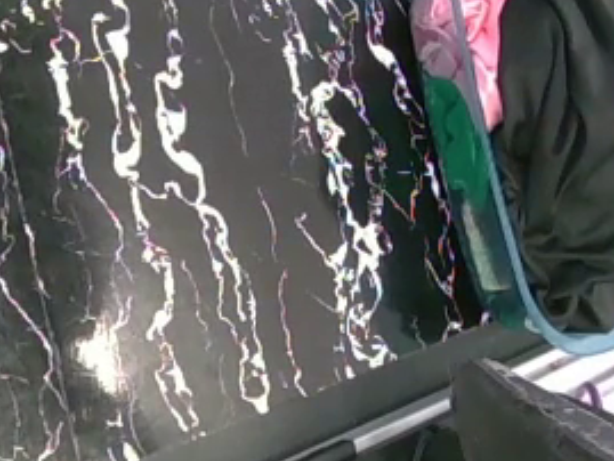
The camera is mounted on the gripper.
[request] Where along the depth axis is the spot at pixel (x=197, y=5), counting from the camera?
[reply] 606 mm from the camera.
[request] The translucent teal tub at pixel (x=599, y=336) and the spot at pixel (x=74, y=51): which one is nearer to the camera?
[reply] That's the spot at pixel (x=74, y=51).
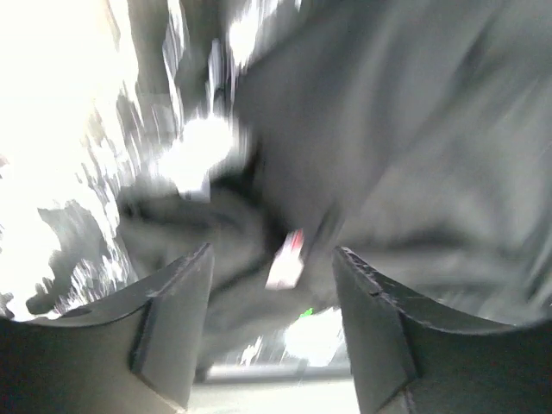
[request] Where along the depth axis is the spot at pixel (x=250, y=312), counting from the camera?
[reply] 283 mm from the camera.
[request] The white label at pixel (x=285, y=259) and the spot at pixel (x=287, y=330): which one is nearer to the camera?
[reply] That's the white label at pixel (x=285, y=259).
